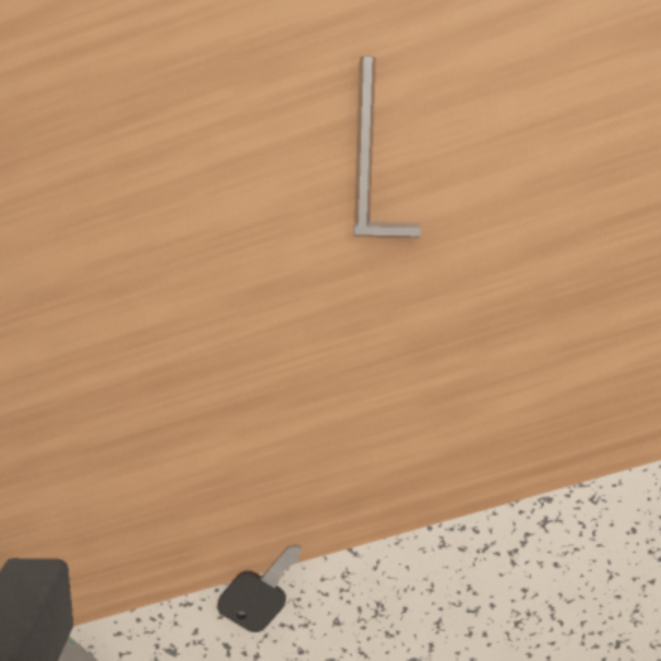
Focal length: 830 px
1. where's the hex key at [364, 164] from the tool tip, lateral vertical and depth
Left: 1 mm, then up: 11 mm, then forward: 208 mm
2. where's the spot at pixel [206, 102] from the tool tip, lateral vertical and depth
Left: 53 mm, then up: 31 mm, then forward: 211 mm
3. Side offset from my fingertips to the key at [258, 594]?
Left: 42 mm
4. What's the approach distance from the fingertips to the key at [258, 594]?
211 mm
